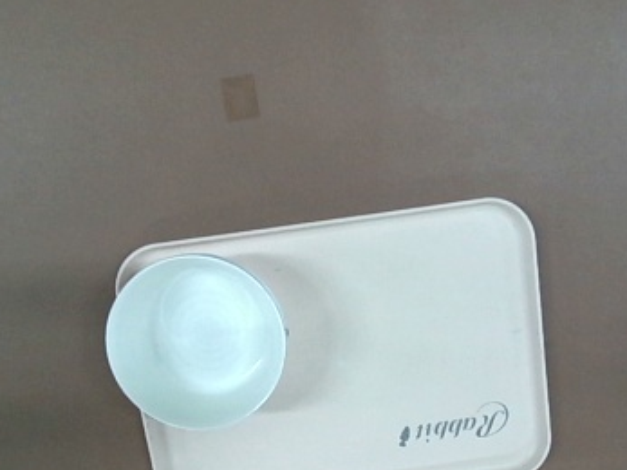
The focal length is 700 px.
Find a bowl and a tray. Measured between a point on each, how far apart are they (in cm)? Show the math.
Bowl: at (194, 342), depth ≈ 50.9 cm
Tray: at (420, 371), depth ≈ 53.5 cm
Gap in the image plane ≈ 16.8 cm
Depth gap = 53.5 − 50.9 = 2.6 cm
Distance = √(gap in the image plane² + depth gap²) = √(16.8² + 2.6²) = 17.0 cm
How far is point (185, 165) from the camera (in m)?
0.498
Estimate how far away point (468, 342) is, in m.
0.531
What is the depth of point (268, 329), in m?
0.499
